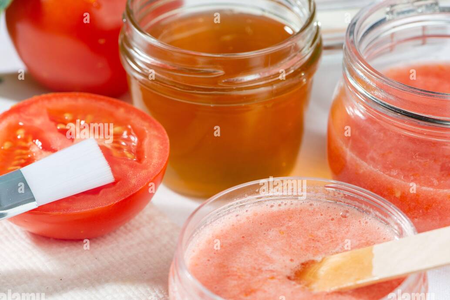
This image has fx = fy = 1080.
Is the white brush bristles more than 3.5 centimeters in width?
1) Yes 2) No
2)
